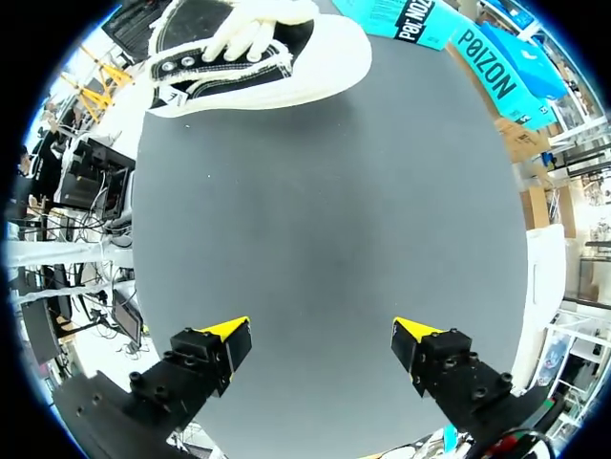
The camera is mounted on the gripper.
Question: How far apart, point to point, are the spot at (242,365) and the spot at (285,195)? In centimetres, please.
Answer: Close to 21.8 cm.

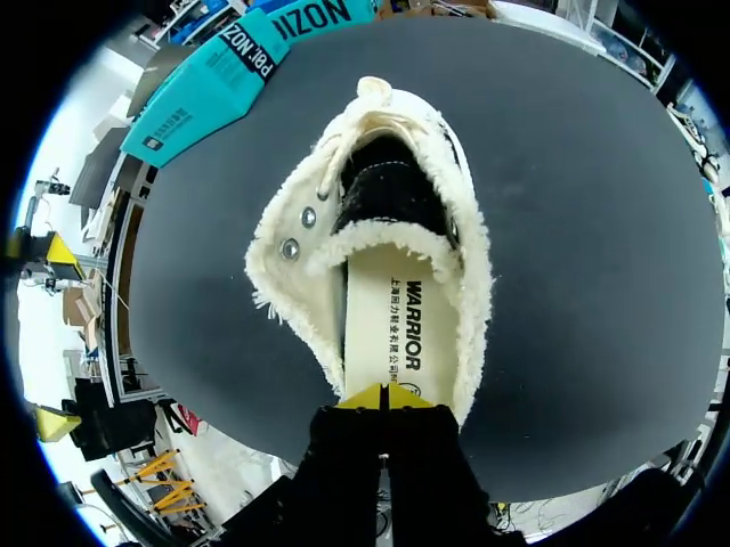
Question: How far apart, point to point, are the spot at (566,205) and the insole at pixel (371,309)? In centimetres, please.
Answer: Close to 18.0 cm.

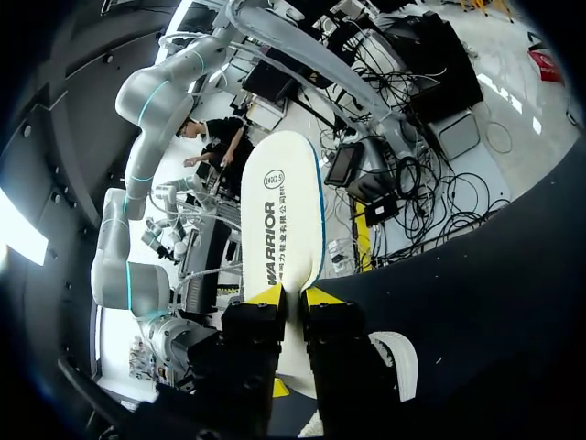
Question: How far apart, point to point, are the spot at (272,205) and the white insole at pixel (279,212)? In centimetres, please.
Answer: Close to 0.7 cm.

